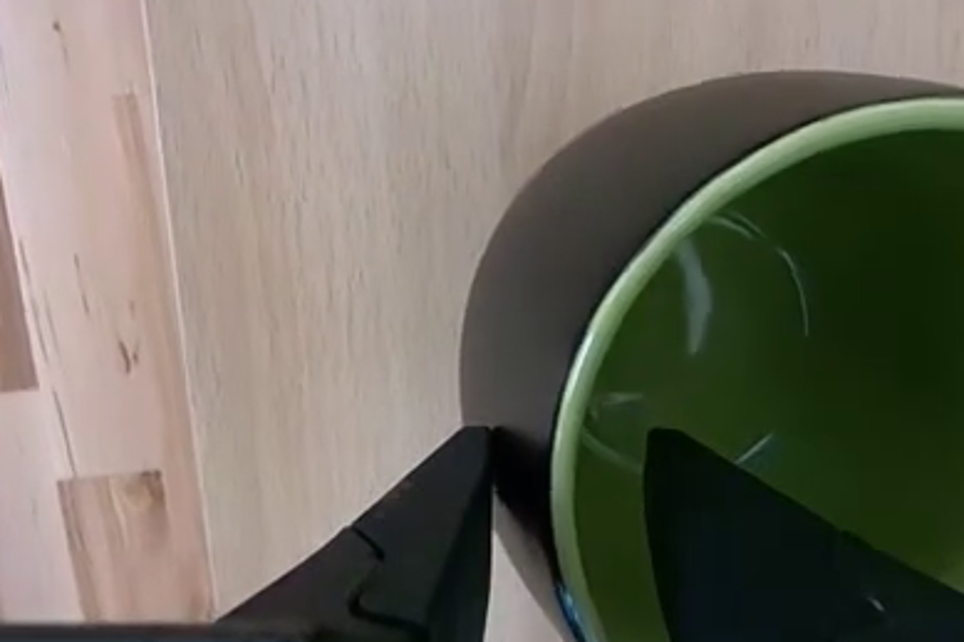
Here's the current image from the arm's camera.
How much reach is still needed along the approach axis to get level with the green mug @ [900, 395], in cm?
Roughly 3.4cm
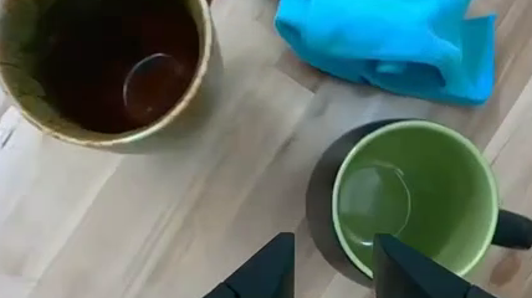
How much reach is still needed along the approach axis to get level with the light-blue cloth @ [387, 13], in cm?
Roughly 19.1cm
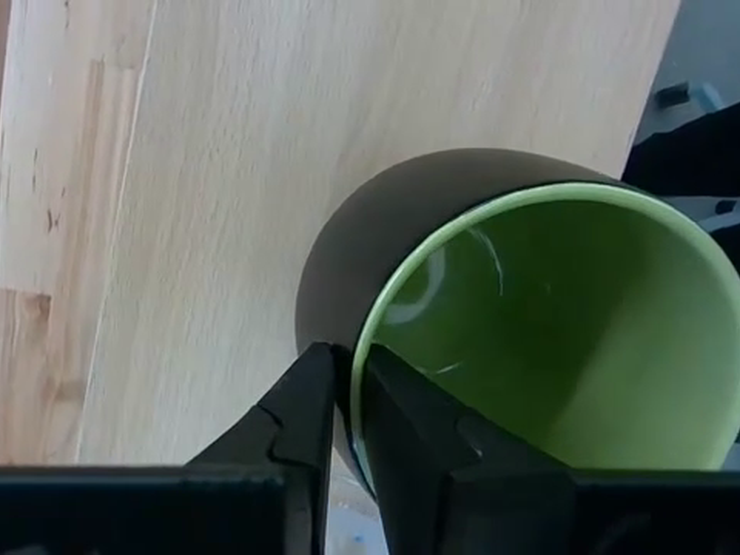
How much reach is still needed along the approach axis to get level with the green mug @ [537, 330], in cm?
Roughly 4.4cm
